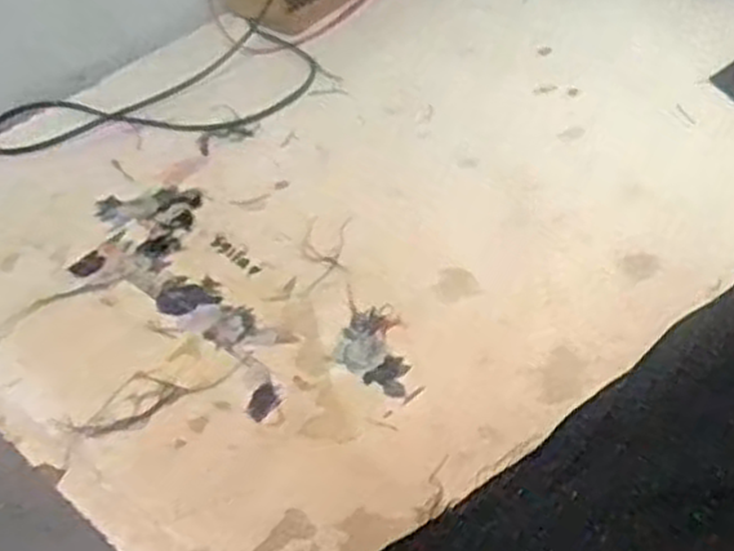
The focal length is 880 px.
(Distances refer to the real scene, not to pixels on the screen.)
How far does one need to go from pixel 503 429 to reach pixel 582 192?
0.577 ft

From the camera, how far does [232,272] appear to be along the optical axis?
559mm

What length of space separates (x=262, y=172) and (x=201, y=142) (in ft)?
0.197

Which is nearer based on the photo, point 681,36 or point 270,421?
point 270,421

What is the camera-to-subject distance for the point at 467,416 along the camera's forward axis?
45.0cm

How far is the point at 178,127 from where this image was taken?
0.665 meters

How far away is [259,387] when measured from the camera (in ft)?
1.619

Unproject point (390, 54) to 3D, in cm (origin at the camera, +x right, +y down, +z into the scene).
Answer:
(1.9, -17.0, 68.3)

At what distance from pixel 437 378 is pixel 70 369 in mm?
203

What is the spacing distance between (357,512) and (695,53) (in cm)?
40.9

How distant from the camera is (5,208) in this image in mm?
633

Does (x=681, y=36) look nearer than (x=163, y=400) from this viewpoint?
No

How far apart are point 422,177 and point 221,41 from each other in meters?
0.233

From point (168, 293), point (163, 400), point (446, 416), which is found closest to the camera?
point (446, 416)

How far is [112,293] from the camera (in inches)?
22.36

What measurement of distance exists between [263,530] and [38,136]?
0.368m

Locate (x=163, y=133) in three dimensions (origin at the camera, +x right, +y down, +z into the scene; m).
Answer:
(-0.137, -0.101, 0.664)

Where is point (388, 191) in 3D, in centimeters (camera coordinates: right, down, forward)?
(1.6, -5.4, 57.5)

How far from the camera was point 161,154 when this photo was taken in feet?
2.130

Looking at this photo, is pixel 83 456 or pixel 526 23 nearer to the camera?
pixel 83 456

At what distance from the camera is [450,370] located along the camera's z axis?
0.472 m

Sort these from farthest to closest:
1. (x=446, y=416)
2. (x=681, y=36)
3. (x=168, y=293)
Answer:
(x=681, y=36) → (x=168, y=293) → (x=446, y=416)

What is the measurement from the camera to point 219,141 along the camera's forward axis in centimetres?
64.5
